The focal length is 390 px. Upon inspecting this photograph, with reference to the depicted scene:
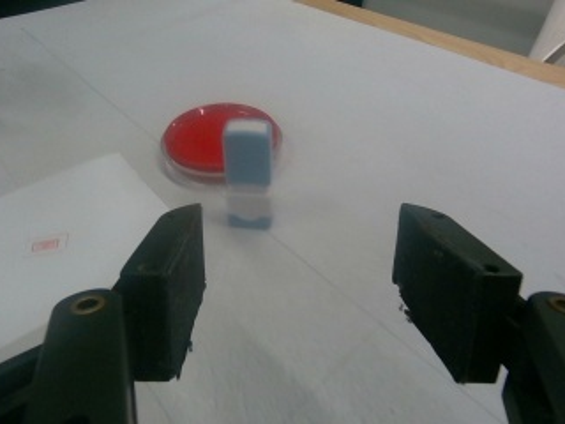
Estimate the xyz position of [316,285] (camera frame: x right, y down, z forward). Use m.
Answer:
(0.017, 0.036, 0.189)

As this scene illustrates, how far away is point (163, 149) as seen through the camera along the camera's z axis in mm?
247

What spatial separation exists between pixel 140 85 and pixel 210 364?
0.263 meters

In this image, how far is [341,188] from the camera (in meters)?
0.240

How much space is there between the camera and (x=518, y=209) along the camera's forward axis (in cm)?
22.9

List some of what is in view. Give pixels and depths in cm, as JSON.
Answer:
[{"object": "block", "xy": [248, 174], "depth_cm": 18.5}]

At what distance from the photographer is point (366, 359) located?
16.3cm

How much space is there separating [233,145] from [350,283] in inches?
3.42

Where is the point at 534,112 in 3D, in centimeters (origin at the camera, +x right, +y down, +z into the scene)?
(19.8, -7.9, 30.8)

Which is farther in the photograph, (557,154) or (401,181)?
(557,154)

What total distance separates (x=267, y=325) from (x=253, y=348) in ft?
0.040

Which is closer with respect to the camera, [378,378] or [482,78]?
[378,378]

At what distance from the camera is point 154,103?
31.0 centimetres

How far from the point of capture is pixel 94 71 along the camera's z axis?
13.77 inches

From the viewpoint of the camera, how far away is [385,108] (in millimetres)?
308

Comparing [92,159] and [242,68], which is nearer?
[92,159]

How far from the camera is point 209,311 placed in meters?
0.177

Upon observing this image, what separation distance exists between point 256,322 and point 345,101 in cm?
20.9
